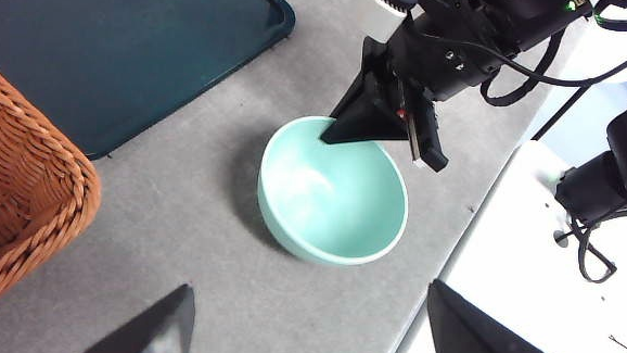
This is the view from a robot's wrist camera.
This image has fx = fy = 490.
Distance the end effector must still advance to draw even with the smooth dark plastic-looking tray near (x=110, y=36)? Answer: About 31.4 centimeters, forward only.
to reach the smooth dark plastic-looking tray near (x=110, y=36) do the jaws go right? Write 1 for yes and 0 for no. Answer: 0
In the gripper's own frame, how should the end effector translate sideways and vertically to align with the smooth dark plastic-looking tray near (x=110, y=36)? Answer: It's 16.7 centimeters left and 3.8 centimeters up.
